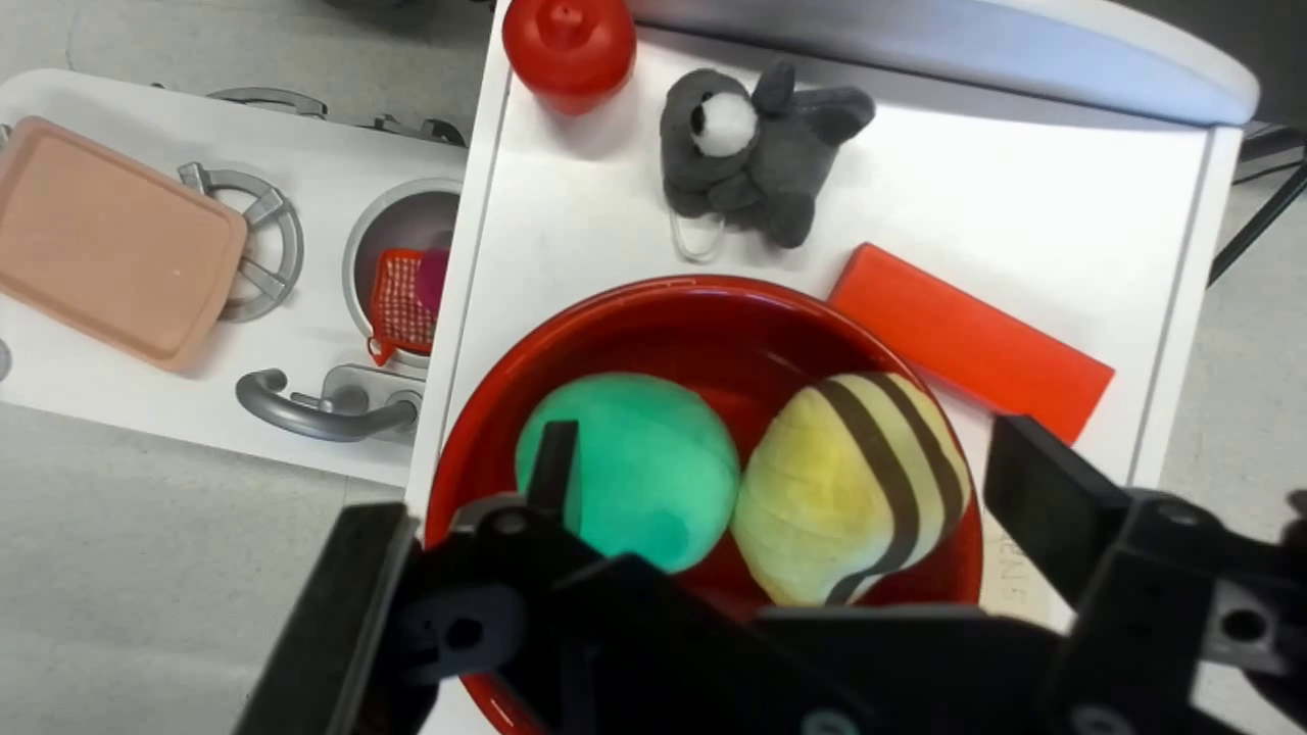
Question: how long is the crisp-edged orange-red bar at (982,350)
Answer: around 93 millimetres

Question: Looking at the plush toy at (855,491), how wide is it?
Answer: around 69 millimetres

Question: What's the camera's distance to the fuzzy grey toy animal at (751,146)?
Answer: around 230 millimetres

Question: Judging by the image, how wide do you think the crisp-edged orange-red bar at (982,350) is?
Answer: around 29 millimetres

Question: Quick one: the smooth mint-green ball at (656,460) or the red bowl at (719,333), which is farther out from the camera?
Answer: the red bowl

